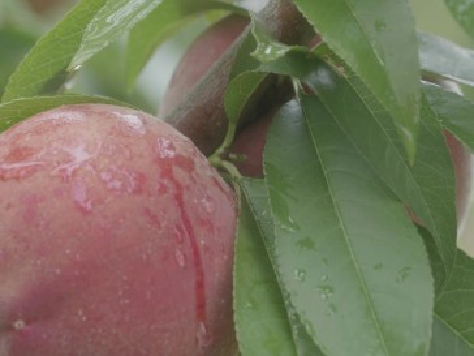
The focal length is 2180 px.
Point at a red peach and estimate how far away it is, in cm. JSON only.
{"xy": [201, 59], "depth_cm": 56.2}
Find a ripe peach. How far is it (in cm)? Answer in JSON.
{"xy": [261, 127], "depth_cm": 52.1}
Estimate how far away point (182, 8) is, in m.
0.575
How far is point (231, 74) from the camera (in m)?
0.517
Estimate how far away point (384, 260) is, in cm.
47.0
